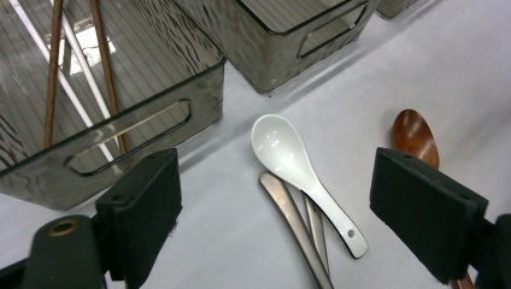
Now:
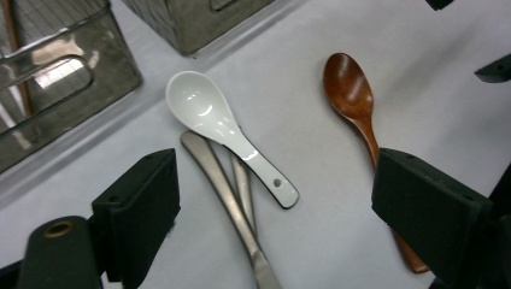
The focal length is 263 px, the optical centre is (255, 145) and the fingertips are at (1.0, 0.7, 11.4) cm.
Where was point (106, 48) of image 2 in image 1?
[209, 92]
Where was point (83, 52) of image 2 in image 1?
[193, 96]
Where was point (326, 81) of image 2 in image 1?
[395, 136]
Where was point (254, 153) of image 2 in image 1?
[330, 201]
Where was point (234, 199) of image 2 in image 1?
[311, 245]
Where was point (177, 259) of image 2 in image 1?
out of view
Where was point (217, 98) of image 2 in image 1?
[296, 143]
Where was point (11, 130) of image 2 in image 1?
[110, 164]
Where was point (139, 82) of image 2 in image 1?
[219, 117]
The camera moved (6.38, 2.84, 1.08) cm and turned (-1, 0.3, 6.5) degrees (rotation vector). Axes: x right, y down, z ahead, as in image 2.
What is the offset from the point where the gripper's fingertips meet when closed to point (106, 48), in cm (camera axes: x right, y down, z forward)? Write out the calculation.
Match in image 1: (209, 92)
Lens distortion: small
Without the rotation = (209, 92) rotated by (1, -0.3, -6.5) degrees = (201, 93)
Parallax in x = 201 - 106 = 95 px
Pixels from centre = 201 - 255 = -54 px
Depth = (focal length · move right - pixels from centre · move ahead) / parallax = (263 · 6.38 - (-54) · 1.08) / 95 = (1677.94 - (-58.32)) / 95 = 1736.26 / 95 = 18.3 cm
Right of the camera = (x - centre x) · depth / focal length = (106 - 255) · 18.3 / 263 = -10.4 cm
Down from the camera = (y - centre y) · depth / focal length = (48 - 145) · 18.3 / 263 = -6.7 cm
Offset = (right, down, depth) - fingertips = (-10.4, -6.7, 18.3) - (1.0, 0.7, 11.4) = (-11.4, -7.4, 6.9) cm
Between the fingers? no
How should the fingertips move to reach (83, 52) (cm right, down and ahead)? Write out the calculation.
Match in image 1: (193, 96)
Lens distortion: small
Without the rotation = (193, 96) rotated by (1, -0.3, -6.5) degrees = (186, 99)
Parallax in x = 186 - 83 = 103 px
Pixels from centre = 186 - 255 = -69 px
Depth = (focal length · move right - pixels from centre · move ahead) / parallax = (263 · 6.38 - (-69) · 1.08) / 103 = (1677.94 - (-74.52)) / 103 = 1752.46 / 103 = 17.0 cm
Right of the camera = (x - centre x) · depth / focal length = (83 - 255) · 17.0 / 263 = -11.1 cm
Down from the camera = (y - centre y) · depth / focal length = (52 - 145) · 17.0 / 263 = -6.0 cm
Offset = (right, down, depth) - fingertips = (-11.1, -6.0, 17.0) - (1.0, 0.7, 11.4) = (-12.1, -6.7, 5.6) cm
Between the fingers? no
